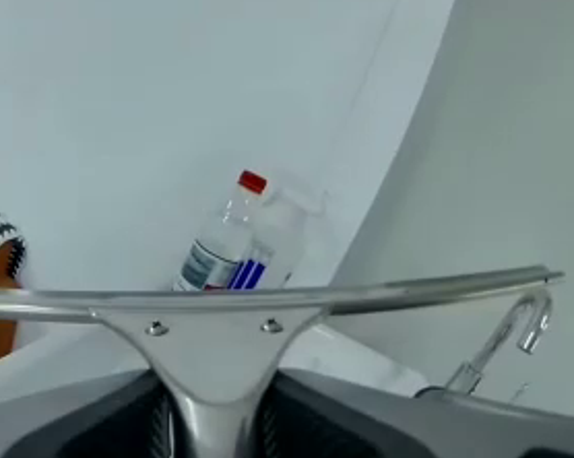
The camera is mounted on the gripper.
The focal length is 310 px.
The camera's distance to the point at (467, 153) comes out to 26.5 inches.
Between the point at (308, 118) and the point at (197, 308), the one more in the foreground is the point at (197, 308).
In this image, the point at (75, 312) is behind the point at (300, 407) by roughly 0.8 inches.
In camera coordinates, the point at (221, 347) has a depth of 3.9 inches.
From where the picture was taken, the point at (345, 386) is about 3.5 inches away.
